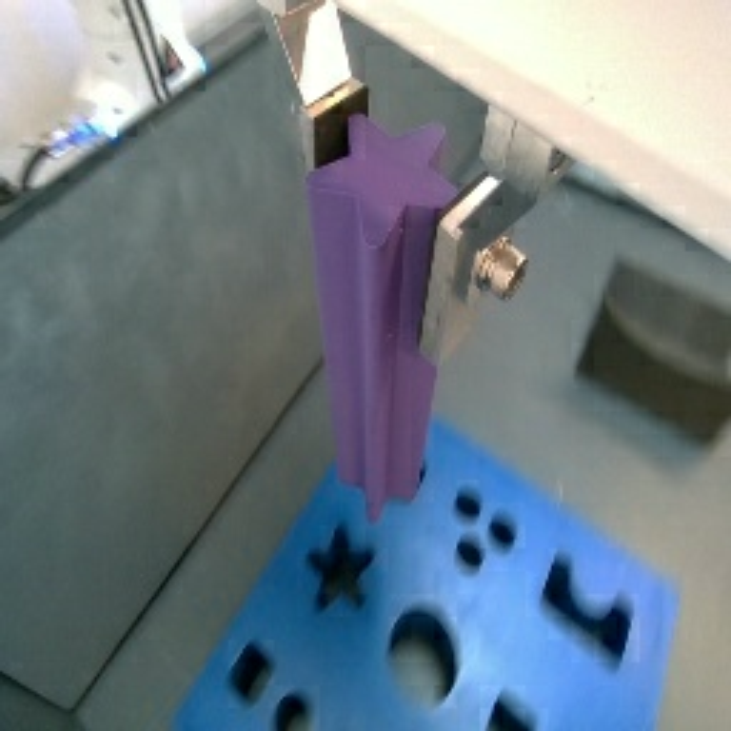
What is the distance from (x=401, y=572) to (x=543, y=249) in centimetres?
35.4

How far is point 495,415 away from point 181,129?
1.088 ft

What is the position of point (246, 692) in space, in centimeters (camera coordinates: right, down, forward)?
(-7.3, 16.2, 29.6)

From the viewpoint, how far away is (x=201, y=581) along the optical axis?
348 millimetres

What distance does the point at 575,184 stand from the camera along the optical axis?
573mm

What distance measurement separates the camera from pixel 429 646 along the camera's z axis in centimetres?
31.4

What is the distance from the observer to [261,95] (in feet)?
1.364

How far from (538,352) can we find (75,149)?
577mm

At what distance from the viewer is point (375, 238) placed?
0.121m

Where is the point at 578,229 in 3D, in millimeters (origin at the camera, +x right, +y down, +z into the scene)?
(265, -125, 533)

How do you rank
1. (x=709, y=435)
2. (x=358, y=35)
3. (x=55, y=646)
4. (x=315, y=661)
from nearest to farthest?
(x=315, y=661)
(x=55, y=646)
(x=709, y=435)
(x=358, y=35)

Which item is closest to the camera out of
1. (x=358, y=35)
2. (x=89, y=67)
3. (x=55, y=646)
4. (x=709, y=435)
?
(x=55, y=646)

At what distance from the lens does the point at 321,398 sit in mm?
427

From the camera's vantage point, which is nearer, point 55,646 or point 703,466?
point 55,646

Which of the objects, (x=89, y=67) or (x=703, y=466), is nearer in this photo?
(x=703, y=466)

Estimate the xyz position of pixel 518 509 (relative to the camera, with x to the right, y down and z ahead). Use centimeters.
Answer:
(11.4, 7.5, 31.6)

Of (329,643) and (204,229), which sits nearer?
(329,643)

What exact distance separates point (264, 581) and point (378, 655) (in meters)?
0.083

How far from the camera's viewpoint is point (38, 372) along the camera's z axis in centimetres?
30.1

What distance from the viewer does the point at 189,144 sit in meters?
0.374

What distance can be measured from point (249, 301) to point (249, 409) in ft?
0.238

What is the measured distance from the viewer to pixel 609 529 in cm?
35.8

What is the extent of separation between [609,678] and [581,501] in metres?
0.126
